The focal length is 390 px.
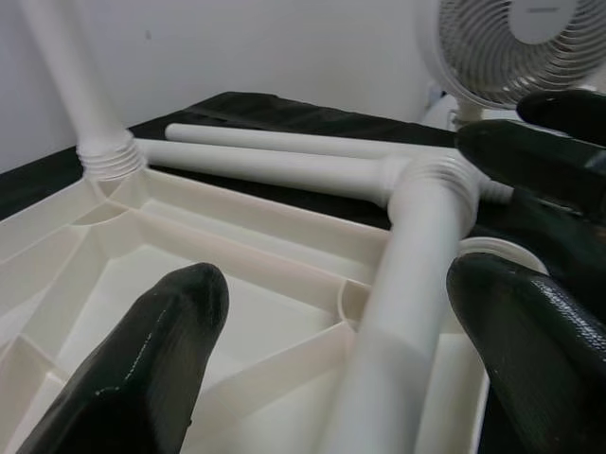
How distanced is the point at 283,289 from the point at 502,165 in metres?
0.142

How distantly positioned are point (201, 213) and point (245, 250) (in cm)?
8.7

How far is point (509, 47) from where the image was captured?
1.621ft

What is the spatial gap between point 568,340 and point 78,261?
0.293 m

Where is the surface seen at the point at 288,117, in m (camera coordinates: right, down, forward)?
(-0.025, -0.145, 0.511)

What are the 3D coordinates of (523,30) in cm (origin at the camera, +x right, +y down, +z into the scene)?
(26.5, -24.3, 47.4)

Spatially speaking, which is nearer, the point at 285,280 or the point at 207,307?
the point at 207,307

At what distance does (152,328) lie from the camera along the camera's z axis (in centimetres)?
6.7

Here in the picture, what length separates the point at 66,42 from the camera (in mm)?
274

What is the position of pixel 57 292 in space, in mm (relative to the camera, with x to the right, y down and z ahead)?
(-165, 43, 254)

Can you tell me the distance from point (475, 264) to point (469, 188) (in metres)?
0.162

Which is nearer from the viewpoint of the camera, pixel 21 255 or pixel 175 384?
pixel 175 384

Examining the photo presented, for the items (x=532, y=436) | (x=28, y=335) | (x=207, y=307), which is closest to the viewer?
(x=532, y=436)

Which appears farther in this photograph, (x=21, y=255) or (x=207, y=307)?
(x=21, y=255)

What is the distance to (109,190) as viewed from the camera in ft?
1.037

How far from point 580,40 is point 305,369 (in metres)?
0.494

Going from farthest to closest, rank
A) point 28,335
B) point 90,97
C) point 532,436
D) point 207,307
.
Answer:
point 90,97, point 28,335, point 207,307, point 532,436

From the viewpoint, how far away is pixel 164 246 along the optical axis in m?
0.286

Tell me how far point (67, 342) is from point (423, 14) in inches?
20.77

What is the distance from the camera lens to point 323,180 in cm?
33.8

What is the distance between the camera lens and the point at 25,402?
0.200 m

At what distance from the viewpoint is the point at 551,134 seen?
0.145 metres

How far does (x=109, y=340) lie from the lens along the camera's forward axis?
0.066m
